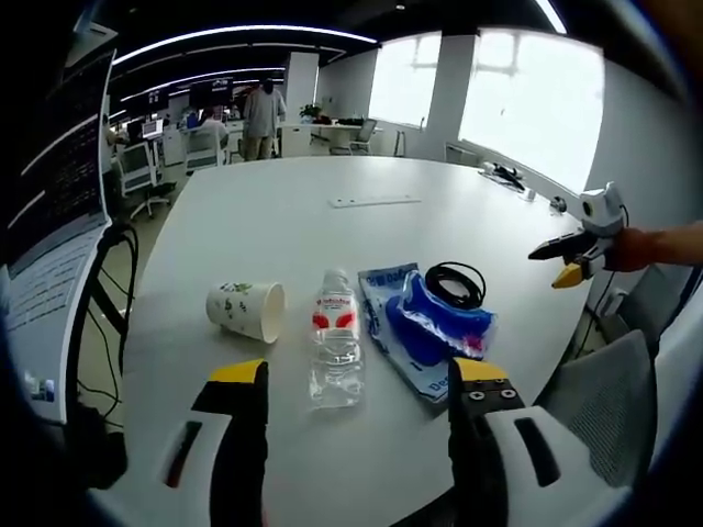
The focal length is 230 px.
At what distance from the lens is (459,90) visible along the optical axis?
2.24 meters

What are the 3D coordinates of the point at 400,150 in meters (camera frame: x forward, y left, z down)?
(3.223, -0.631, -1.700)

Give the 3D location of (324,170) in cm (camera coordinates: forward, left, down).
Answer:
(82.9, 13.1, -34.8)

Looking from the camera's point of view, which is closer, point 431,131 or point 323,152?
point 431,131

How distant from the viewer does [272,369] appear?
0.731 feet

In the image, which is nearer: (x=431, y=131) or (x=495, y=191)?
(x=495, y=191)

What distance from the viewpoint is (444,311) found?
27.3 cm

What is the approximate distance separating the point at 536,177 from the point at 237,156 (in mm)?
3722

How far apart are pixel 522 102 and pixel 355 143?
2340 mm

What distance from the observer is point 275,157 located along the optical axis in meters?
2.79

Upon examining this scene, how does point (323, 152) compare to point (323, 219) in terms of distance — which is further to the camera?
point (323, 152)

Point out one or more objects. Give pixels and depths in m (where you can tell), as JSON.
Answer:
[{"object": "black cable coil", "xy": [456, 284]}, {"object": "paper cup", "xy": [246, 310], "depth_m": 0.213}, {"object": "clear water bottle", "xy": [335, 340]}, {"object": "white table", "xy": [328, 230], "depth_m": 0.471}, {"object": "blue plastic package", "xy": [424, 331], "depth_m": 0.256}]

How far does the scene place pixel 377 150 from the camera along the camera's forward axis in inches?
138.08

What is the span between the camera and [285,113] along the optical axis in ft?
7.84

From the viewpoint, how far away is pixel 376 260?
0.41 metres

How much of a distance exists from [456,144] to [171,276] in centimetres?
324.2

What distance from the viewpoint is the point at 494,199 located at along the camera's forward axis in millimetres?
896

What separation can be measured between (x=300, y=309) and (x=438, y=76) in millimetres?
3662
